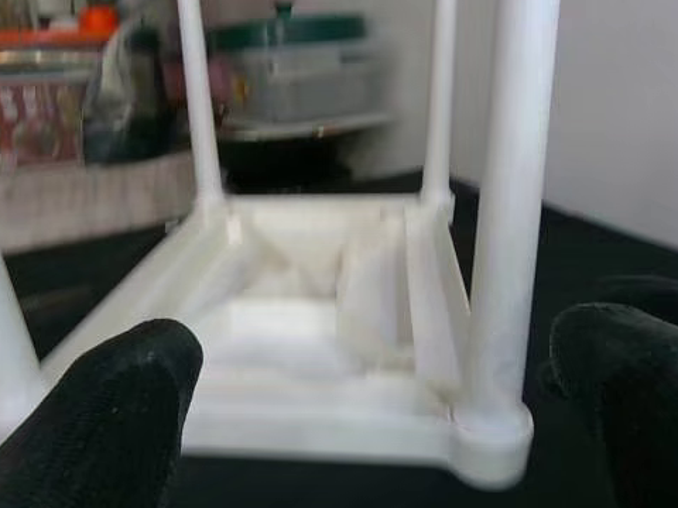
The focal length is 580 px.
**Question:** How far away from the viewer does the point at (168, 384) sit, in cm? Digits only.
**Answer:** 8.4

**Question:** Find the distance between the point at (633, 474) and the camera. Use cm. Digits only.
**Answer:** 7.5

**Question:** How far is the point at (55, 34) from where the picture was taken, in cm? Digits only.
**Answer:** 112.4

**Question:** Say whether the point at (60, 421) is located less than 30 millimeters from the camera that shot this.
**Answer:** nope

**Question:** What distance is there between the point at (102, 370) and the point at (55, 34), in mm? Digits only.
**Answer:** 1250

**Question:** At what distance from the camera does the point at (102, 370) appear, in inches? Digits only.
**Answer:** 3.1

